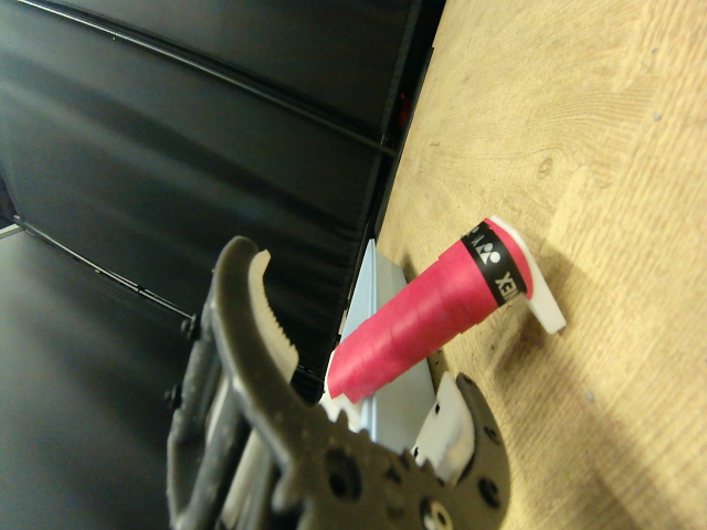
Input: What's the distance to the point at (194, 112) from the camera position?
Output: The point at (194, 112) sits about 60.4 cm away.
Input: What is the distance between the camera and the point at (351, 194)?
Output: Looks like 62.0 cm.
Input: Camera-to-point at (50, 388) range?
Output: It's about 65.6 cm away.
